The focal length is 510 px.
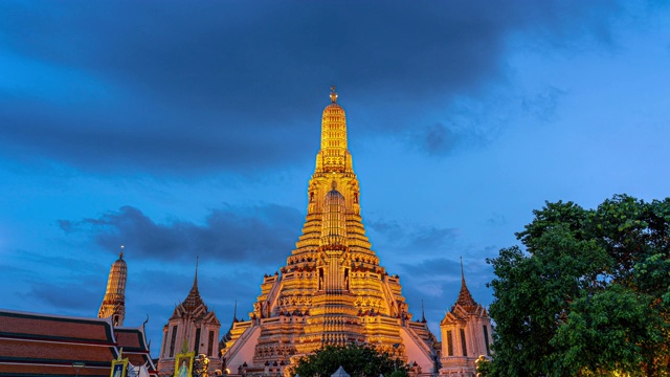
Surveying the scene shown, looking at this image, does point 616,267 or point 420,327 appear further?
point 420,327

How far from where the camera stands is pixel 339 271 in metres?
61.4

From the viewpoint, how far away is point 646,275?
848 inches

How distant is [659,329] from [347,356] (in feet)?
90.1

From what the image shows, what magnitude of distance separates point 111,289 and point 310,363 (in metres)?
48.5

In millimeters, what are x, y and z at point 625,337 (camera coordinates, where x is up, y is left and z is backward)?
(-5596, -10897, -19203)

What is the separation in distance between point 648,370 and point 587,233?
6423mm

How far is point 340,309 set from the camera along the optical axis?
192 ft

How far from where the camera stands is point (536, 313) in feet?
71.0

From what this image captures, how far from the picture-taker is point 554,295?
68.8 feet

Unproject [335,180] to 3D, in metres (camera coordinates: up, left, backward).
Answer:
(1.21, -0.08, -79.06)

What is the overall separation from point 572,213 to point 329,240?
138ft

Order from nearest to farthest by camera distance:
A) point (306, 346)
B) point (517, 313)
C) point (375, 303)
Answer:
point (517, 313) < point (306, 346) < point (375, 303)

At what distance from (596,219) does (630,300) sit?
20.6 feet

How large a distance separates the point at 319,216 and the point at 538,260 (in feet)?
189

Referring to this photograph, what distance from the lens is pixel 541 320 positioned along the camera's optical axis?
2134 cm

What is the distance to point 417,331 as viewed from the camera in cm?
6769

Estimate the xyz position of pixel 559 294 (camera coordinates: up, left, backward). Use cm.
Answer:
(-438, -925, -2109)

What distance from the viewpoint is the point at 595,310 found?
63.8 feet

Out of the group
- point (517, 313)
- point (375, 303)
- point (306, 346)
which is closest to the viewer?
point (517, 313)

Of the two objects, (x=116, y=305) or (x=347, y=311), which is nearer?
(x=347, y=311)

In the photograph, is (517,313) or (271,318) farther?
(271,318)

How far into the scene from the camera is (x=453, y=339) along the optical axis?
5566cm
